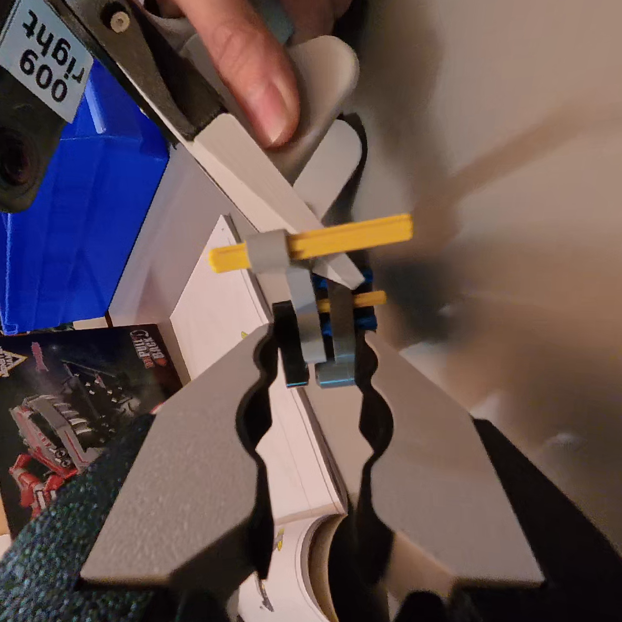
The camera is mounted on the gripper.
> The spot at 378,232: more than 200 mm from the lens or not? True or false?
False.
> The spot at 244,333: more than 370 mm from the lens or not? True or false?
False.
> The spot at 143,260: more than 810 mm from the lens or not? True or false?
False.
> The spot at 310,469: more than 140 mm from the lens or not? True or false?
True.
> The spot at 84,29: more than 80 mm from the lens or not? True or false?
True.
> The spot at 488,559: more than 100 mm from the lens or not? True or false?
False.
